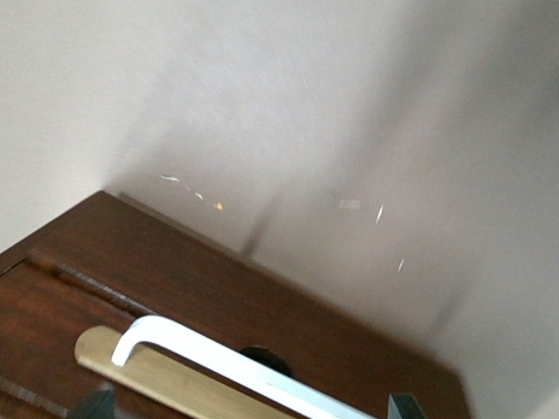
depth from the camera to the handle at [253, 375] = 22.9 centimetres
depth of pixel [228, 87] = 33.9 centimetres
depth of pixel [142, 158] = 36.8 centimetres
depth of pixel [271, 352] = 29.8 centimetres
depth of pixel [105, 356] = 23.6 centimetres
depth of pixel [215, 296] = 32.4 centimetres
